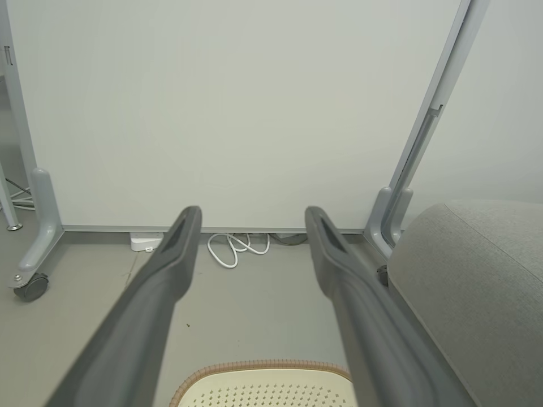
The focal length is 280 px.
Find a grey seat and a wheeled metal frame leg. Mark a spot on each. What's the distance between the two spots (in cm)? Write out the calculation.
Grey seat: at (498, 276), depth ≈ 42.5 cm
Wheeled metal frame leg: at (45, 202), depth ≈ 67.2 cm
Offset in the image plane ≈ 92.9 cm
Depth offset = 67.2 − 42.5 = 24.7 cm
Total distance = √(offset in the image plane² + depth offset²) = √(92.9² + 24.7²) = 96.1 cm
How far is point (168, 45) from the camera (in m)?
0.56
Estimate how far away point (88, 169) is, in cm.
66.6
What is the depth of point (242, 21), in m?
0.57
